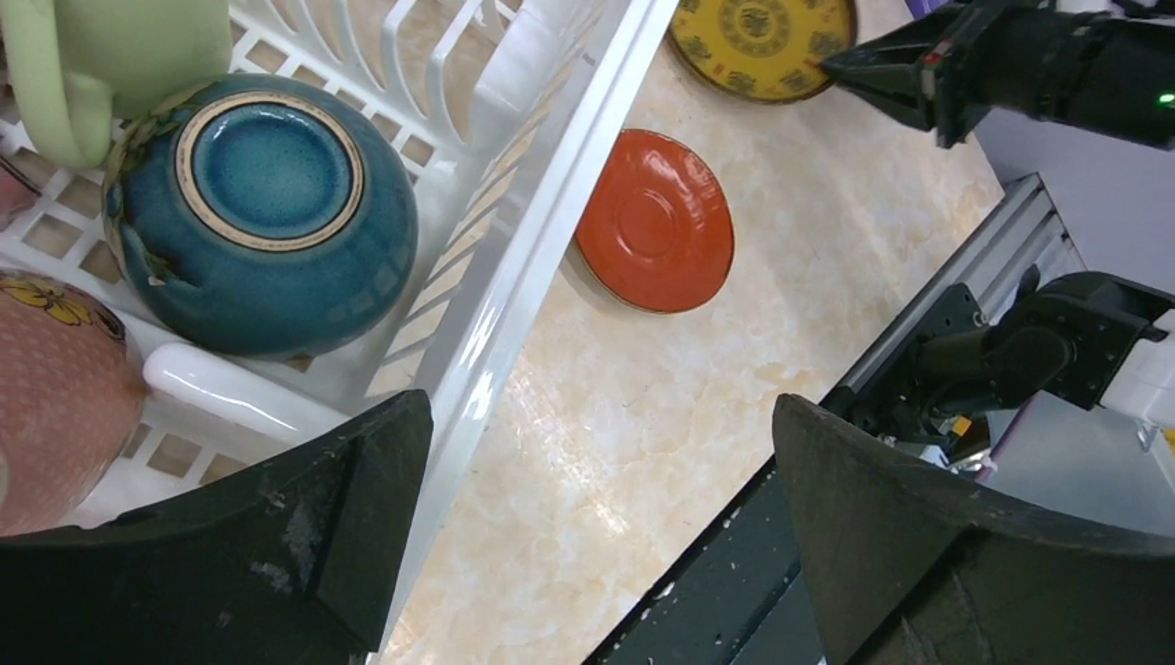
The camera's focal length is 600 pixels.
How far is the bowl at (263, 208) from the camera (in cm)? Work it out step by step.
Physical size ≈ 10.7 cm
Opposite edges: (243, 355), (277, 78)
Apparent size = √((277 − 243)² + (355 − 78)²) = 279 px
Depth = focal length × physical size ÷ apparent size = 600 × 10.7 ÷ 279 = 23.0 cm
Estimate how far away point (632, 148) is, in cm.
36.9
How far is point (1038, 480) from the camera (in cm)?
54.0
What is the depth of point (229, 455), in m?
0.261
